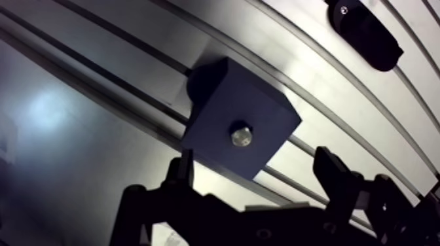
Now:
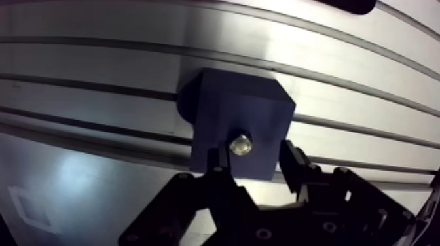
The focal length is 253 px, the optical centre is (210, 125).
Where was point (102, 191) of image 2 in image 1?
[75, 135]
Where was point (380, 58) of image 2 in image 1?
[378, 114]
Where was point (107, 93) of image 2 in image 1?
[125, 41]
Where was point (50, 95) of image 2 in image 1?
[66, 21]
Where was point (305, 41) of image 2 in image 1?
[323, 72]
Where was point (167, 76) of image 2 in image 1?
[189, 50]
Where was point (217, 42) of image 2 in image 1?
[248, 39]
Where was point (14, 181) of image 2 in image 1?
out of view
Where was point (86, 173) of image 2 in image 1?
[67, 111]
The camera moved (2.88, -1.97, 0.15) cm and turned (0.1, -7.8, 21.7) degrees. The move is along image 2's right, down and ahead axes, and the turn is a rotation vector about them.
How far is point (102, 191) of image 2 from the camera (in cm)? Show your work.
Match in image 1: (75, 135)
Lens distortion: too large to triangulate
Depth by eye ≈ 30.4 cm
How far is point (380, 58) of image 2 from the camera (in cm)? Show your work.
Match in image 1: (378, 114)
Lens distortion: too large to triangulate
Depth by eye ≈ 23.0 cm
